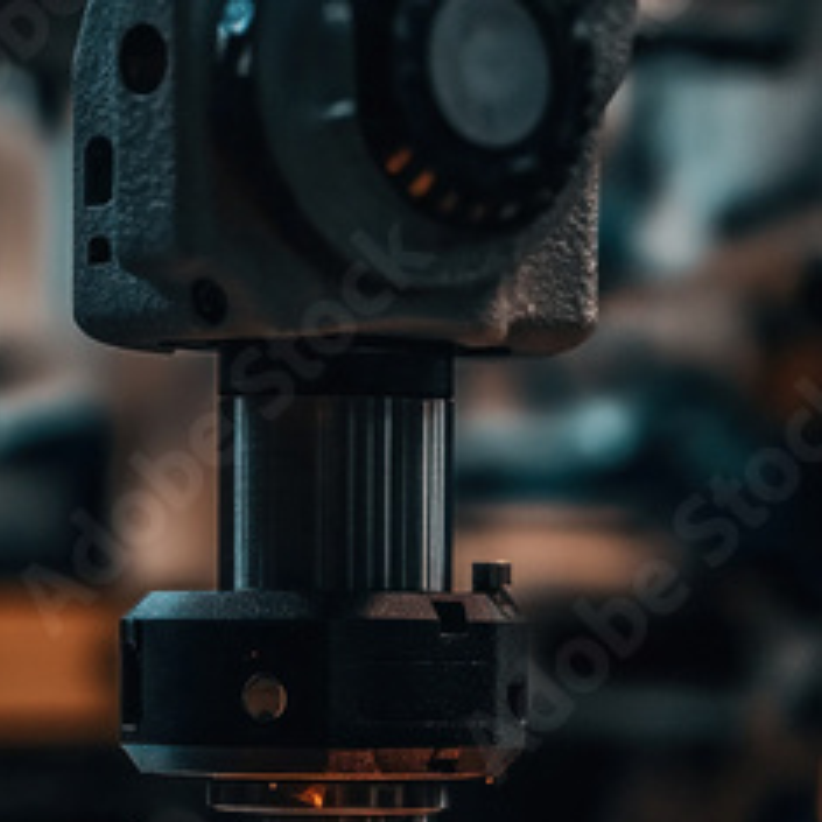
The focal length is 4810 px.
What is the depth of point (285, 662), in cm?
119.2
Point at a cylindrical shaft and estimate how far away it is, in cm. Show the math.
Position in the image: (341, 484)
Edge pixels: (222, 554), (449, 417)
Apparent size = sqrt((449 - 222)**2 + (554 - 417)**2) = 265 px
Actual size ~ 6.7 cm
Depth = focal length * actual size / apparent size = 4810 * 6.7 / 265 = 121.6 cm
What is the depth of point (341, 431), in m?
1.206
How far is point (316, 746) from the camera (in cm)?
118.7
